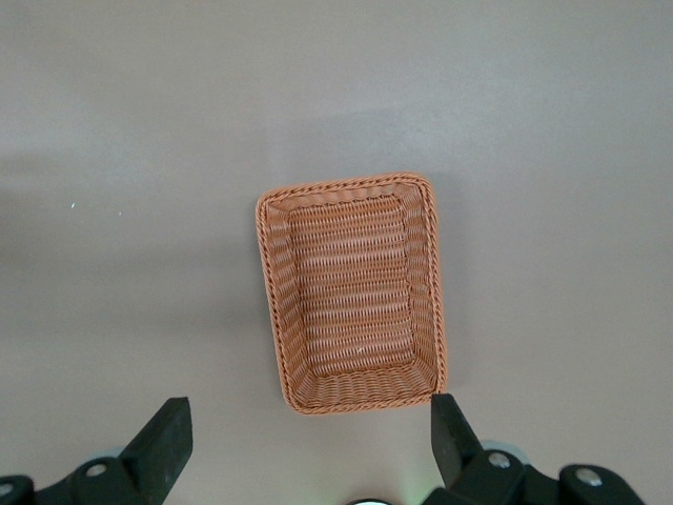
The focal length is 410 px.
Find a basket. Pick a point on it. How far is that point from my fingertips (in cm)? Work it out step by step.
Where the fingertips would meet: pixel (312, 402), depth ~ 16.4 cm
Basket: pixel (349, 249), depth ~ 61.4 cm
Ahead = object depth - fingertip depth = 61.4 - 16.4 = 45.0 cm
Right of the fingertips ~ 2.7 cm
Down from the fingertips ~ -6.6 cm
Total distance = sqrt(ahead**2 + right**2 + down**2) = sqrt(45.0**2 + 2.7**2 + (-6.6)**2) = 45.6 cm
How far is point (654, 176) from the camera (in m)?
0.58
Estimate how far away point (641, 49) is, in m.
0.55
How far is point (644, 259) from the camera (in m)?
0.60
